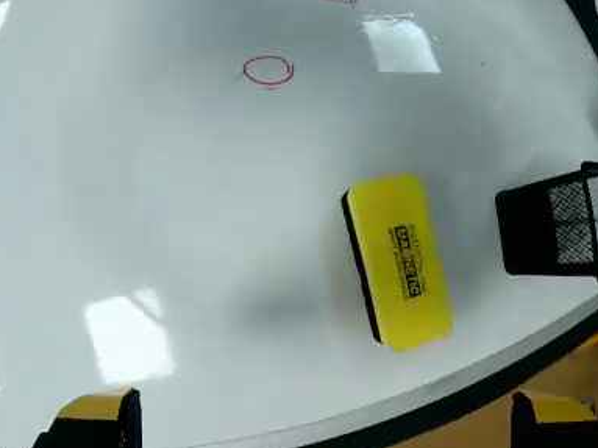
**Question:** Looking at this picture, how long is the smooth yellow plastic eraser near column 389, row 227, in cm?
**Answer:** 11.0 cm.

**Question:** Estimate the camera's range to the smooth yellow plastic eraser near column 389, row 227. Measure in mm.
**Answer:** 201 mm.

